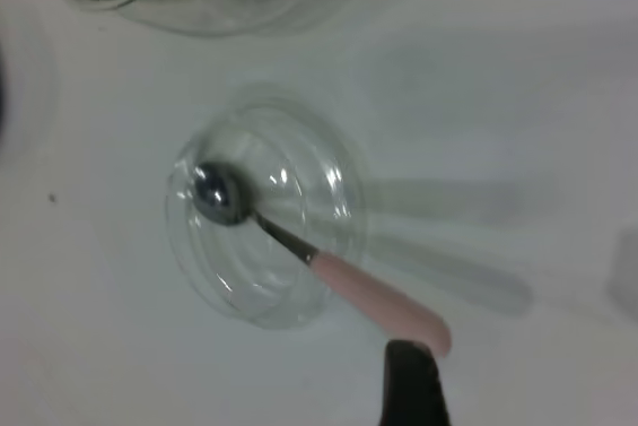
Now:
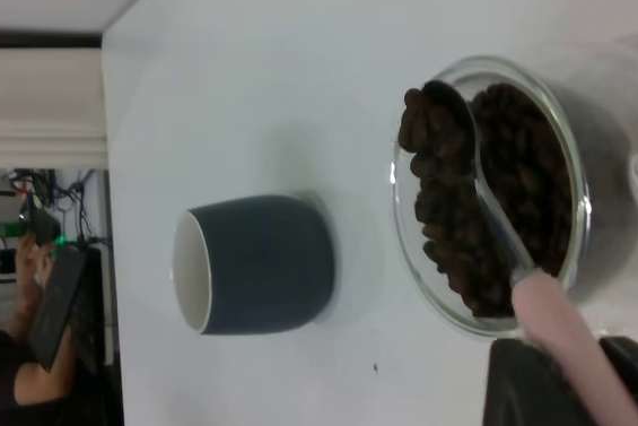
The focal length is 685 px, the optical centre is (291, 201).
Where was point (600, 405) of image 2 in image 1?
on the gripper
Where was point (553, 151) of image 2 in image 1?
out of view
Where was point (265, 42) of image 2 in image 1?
out of view
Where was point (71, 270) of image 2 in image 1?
out of view
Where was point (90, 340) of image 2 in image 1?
out of view
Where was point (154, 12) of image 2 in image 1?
out of view
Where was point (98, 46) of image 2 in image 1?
out of view
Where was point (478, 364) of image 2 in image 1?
[155, 160]
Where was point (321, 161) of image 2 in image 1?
out of view
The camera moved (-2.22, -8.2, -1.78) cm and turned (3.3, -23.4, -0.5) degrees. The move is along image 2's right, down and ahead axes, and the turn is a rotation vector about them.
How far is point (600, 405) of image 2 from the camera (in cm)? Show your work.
Same point in image 1: it moves with the camera, so can't triangulate
Depth by eye ≈ 11.1 cm
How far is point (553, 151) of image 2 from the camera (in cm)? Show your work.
Same point in image 1: out of view, so can't triangulate
Depth by eye ≈ 21.9 cm
